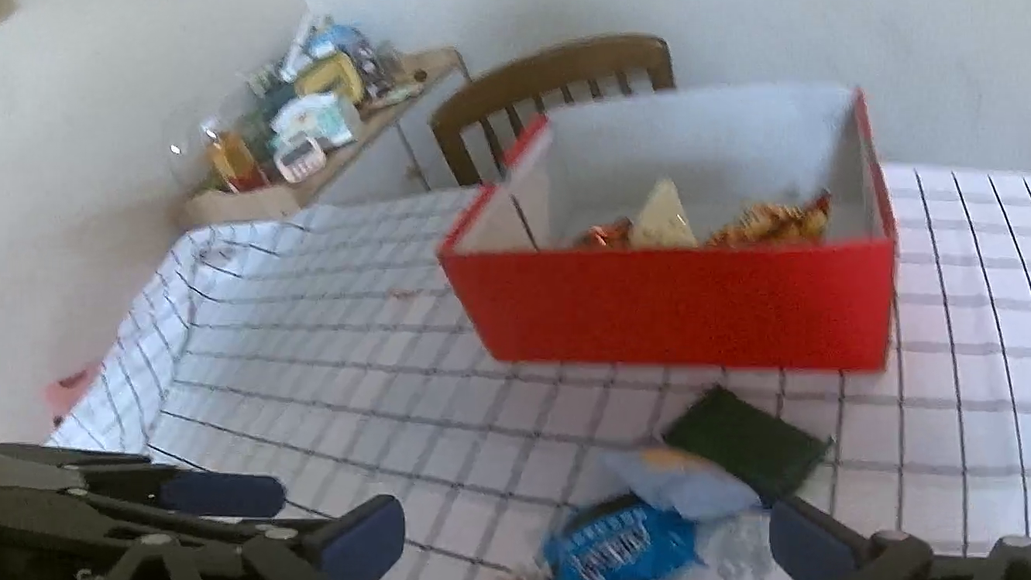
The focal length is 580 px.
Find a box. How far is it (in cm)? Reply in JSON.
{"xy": [758, 306], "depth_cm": 31.4}
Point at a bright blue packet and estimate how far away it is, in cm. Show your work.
Position in the image: (625, 543)
Endpoints: (554, 577), (681, 517)
Apparent span = √((681 − 554)² + (577 − 517)²) = 140 px
True span ≈ 6.8 cm
Distance = focal length × true span ÷ apparent span = 580 × 6.8 ÷ 140 = 28.2 cm
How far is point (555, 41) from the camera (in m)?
1.087
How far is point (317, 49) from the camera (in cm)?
99.8
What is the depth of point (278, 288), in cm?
65.4
